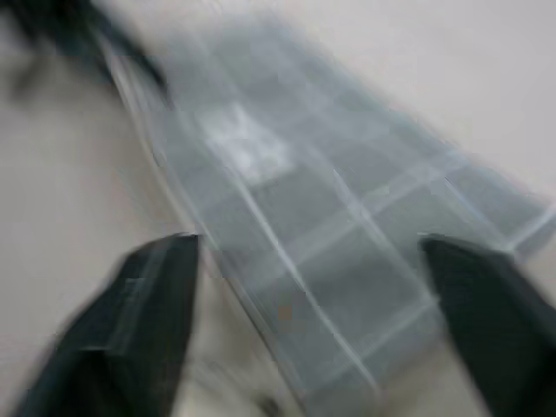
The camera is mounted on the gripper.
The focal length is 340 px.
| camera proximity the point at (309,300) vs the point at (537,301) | the point at (537,301) |
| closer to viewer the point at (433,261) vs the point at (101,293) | the point at (101,293) |
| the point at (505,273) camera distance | 0.070 m |
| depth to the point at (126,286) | 0.064 m |
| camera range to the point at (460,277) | 0.082 m |
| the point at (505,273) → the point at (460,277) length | 0.013 m |
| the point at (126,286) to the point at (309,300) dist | 0.066 m |
